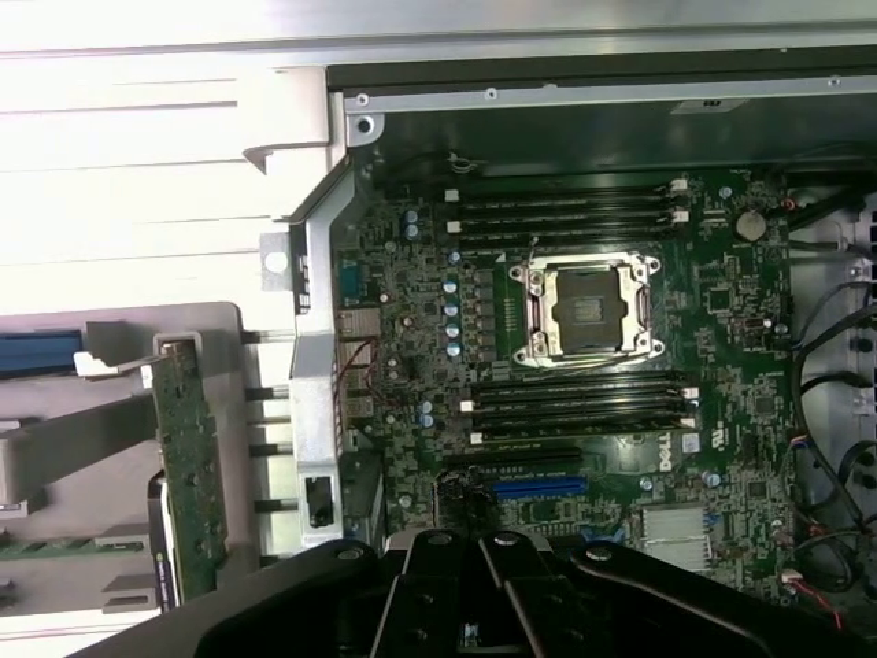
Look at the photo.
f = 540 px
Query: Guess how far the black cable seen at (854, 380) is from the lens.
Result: approx. 0.381 meters
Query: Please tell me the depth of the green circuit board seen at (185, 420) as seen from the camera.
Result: approx. 0.316 meters
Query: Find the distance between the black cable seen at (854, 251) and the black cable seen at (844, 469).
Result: approx. 0.152 meters
